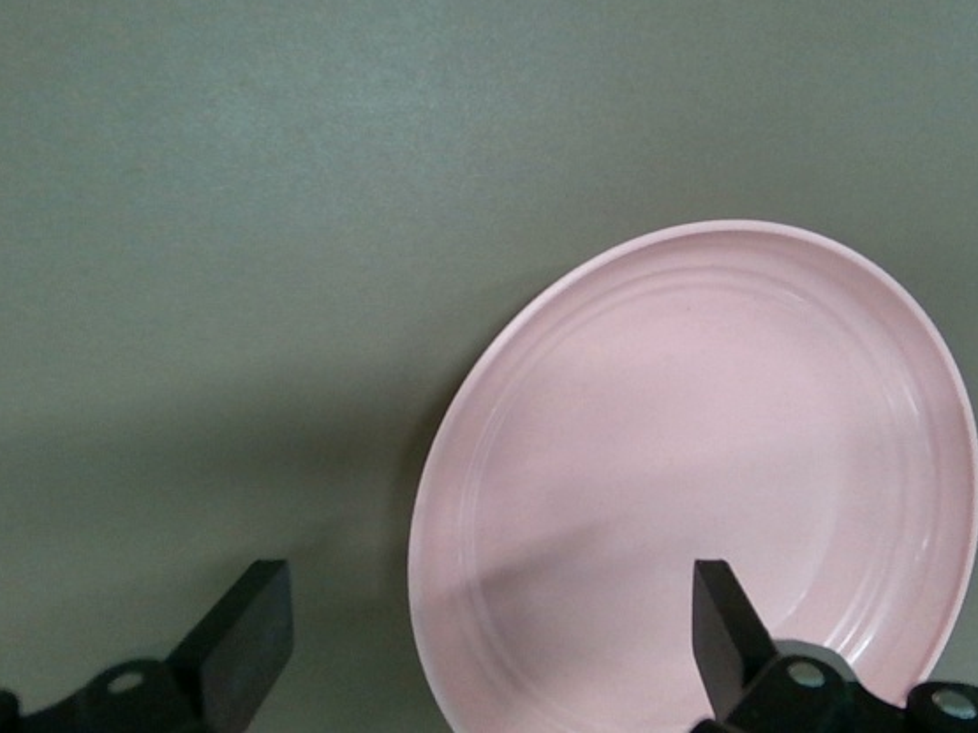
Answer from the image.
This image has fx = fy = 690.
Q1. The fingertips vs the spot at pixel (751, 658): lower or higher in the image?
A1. higher

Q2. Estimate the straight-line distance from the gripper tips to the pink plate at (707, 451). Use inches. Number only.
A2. 3.9

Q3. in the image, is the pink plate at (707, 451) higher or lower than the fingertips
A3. higher

